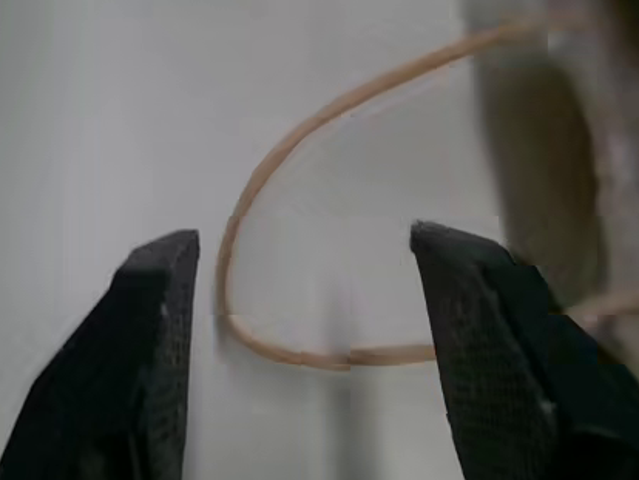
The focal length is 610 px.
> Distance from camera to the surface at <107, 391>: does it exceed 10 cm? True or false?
False
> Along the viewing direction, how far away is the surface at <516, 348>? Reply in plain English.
The camera depth at the surface at <516, 348> is 7.0 cm.
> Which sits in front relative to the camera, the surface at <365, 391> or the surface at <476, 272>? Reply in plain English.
Comparing how far the surface at <365, 391> and the surface at <476, 272> are from the camera, the nearer is the surface at <476, 272>.
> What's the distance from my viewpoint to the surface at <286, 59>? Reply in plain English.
Measured from the camera, the surface at <286, 59> is 18.0 cm away.
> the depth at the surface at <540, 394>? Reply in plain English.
From the viewpoint of this photo, the surface at <540, 394> is 6.6 cm away.
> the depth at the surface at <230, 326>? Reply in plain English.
Seen from the camera, the surface at <230, 326> lies at a depth of 15.3 cm.
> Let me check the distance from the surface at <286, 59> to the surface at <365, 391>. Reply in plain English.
The direct distance between the surface at <286, 59> and the surface at <365, 391> works out to 9.7 cm.
